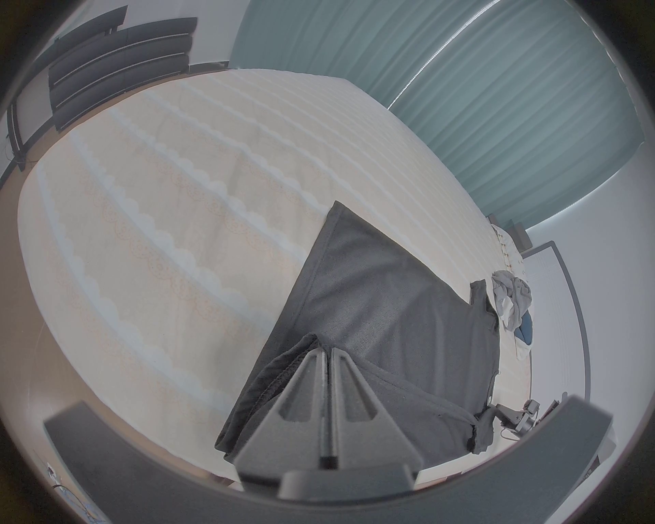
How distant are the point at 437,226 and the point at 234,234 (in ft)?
1.47

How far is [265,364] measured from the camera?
131mm

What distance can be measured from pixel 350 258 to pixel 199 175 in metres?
0.20

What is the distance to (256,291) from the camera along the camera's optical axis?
15.2cm

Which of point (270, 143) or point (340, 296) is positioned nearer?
point (340, 296)

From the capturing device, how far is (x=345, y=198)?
0.859ft

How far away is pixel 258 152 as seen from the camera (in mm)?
216

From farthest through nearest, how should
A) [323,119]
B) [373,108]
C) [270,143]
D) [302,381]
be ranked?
[373,108] → [323,119] → [270,143] → [302,381]

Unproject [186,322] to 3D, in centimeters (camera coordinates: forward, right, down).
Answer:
(11.4, -11.1, 4.8)

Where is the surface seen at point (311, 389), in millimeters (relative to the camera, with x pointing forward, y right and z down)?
(58, -6, 49)

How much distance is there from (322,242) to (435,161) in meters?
1.00

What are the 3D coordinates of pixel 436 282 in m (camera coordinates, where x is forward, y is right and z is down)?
(0.285, 0.198, 0.037)

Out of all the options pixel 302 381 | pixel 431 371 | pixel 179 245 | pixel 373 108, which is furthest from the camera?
pixel 373 108

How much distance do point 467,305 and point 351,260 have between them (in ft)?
1.08

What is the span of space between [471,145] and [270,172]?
5.309 feet

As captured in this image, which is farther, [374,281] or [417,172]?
[417,172]

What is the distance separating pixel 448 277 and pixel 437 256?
5.3 cm

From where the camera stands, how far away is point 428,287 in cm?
26.8

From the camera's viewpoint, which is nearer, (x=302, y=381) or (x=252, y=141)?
(x=302, y=381)

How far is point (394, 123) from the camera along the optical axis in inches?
28.28

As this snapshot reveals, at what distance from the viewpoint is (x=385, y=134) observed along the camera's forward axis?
532mm

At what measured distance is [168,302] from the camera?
0.365ft

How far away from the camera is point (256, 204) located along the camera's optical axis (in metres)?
0.18
